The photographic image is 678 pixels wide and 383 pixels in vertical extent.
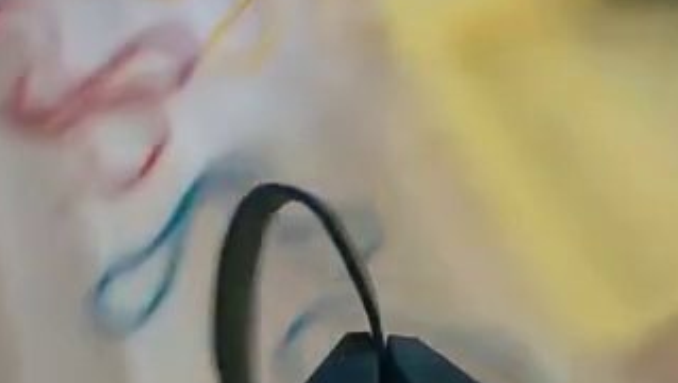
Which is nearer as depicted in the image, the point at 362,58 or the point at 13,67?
the point at 362,58

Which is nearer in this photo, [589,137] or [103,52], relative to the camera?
[589,137]

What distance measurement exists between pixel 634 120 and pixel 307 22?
15.0 centimetres

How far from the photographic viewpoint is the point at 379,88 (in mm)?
304

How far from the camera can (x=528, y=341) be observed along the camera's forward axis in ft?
0.791

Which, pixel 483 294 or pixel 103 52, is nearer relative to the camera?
pixel 483 294

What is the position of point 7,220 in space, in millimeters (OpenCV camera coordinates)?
(-147, 13, 303)

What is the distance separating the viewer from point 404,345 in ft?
0.326

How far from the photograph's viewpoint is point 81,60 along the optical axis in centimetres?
34.1

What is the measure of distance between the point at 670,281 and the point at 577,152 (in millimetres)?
61

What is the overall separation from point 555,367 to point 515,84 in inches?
4.70

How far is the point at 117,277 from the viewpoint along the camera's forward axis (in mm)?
280

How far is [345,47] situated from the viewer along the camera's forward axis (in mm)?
317

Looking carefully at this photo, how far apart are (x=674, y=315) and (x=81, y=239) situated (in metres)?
0.233

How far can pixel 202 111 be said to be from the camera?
0.314 metres

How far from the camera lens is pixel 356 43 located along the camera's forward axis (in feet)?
1.042

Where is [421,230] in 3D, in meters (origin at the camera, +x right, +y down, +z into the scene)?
(0.032, 0.016, 0.268)
